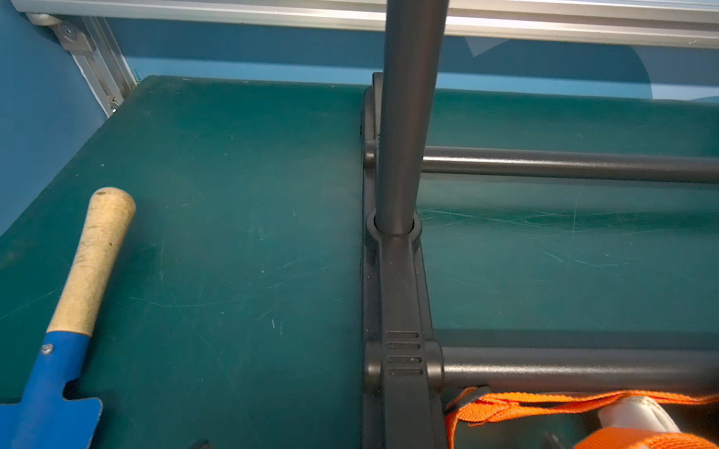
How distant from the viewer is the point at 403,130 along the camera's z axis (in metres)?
0.132

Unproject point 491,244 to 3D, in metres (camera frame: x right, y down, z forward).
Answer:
(0.091, 0.013, 0.215)

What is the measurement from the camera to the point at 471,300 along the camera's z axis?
0.611 ft

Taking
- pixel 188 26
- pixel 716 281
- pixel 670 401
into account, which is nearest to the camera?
pixel 670 401

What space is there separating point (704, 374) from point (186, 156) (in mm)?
345

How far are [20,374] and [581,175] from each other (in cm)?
35.5

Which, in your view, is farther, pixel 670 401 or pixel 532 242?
pixel 532 242

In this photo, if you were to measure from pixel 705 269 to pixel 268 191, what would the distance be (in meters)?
0.310

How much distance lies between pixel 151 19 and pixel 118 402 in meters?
0.344

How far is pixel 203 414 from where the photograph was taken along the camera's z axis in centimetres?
14.8

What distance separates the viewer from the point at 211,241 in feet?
0.715

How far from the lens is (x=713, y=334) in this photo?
17.3 centimetres

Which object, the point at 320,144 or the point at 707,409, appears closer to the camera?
the point at 707,409

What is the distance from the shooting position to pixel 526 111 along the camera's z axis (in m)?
0.333

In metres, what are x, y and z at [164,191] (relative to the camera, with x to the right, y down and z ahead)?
(-0.145, -0.022, 0.252)

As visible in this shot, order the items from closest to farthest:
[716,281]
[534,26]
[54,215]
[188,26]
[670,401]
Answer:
[670,401] < [716,281] < [54,215] < [534,26] < [188,26]

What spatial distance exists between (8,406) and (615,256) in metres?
0.347

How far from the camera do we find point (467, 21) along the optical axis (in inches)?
12.22

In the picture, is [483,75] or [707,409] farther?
[483,75]

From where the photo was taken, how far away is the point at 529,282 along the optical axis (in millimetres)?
195

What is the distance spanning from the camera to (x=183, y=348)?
0.170 meters

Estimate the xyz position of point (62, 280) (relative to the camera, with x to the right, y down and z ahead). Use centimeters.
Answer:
(-17.7, 3.2, 19.9)

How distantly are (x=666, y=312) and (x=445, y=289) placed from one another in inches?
5.30
